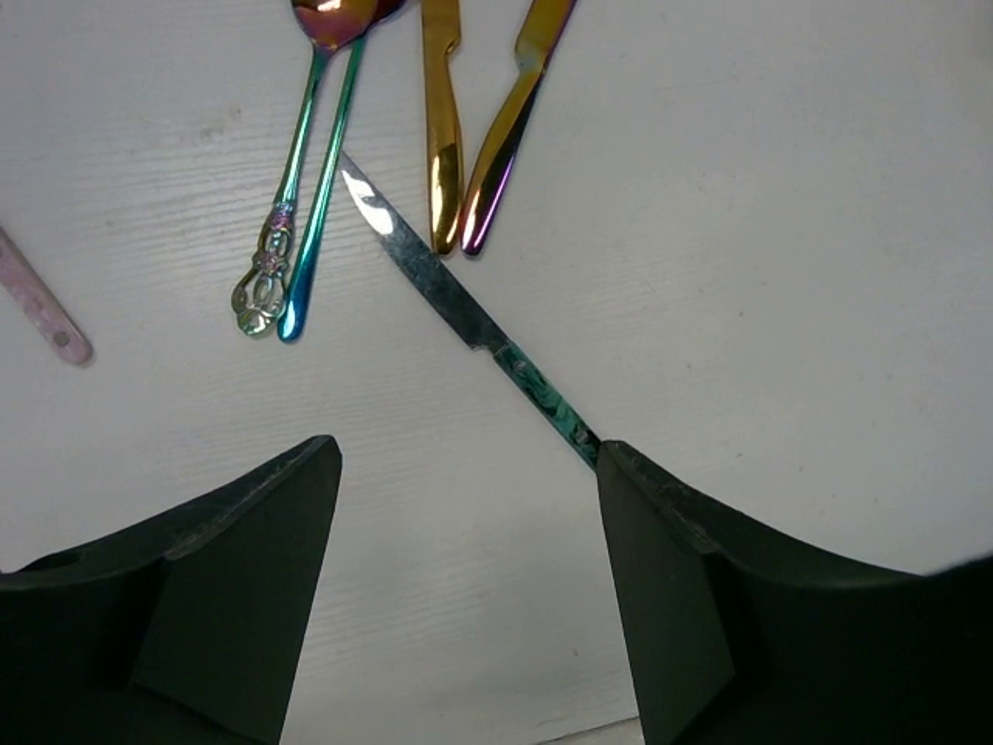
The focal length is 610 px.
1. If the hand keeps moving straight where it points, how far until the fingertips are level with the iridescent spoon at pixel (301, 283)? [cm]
I'd say 13.2 centimeters.
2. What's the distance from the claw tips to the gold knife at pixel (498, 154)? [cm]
Roughly 19.0 centimeters.
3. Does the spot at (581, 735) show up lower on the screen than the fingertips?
Yes.
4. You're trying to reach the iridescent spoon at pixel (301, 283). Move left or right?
Left, that's it.
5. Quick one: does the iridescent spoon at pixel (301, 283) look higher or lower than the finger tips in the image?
In the image, the iridescent spoon at pixel (301, 283) appears higher than the finger tips.
